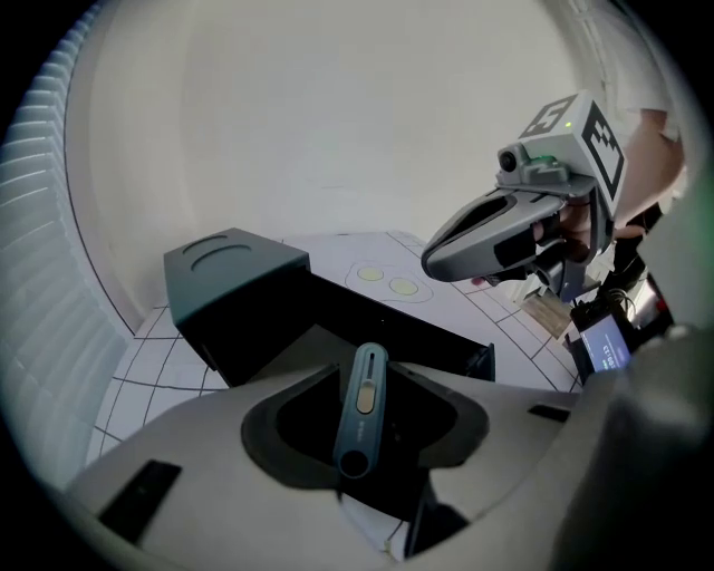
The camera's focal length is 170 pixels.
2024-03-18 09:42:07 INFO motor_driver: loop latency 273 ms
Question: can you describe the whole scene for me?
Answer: a gripper is holding a slim teal utility knife over a dark teal and black box on a white surface marked with dark grid lines. on the right, a person's hand holds another grey gripper with black and white square markers on it. there are pale walls behind, white blinds on the left, and a small lit screen on the right.

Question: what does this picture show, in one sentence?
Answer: it's a fisheye view of a gripper holding a teal utility knife above a dark open box, with a second handheld gripper off to the right.

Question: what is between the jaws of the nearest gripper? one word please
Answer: knife

Question: Is the spot at pixel (x=502, y=296) less than 0.42 m away from where the picture was taken?
Answer: yes

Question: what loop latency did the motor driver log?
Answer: the motor driver logged a loop latency of 273 ms.

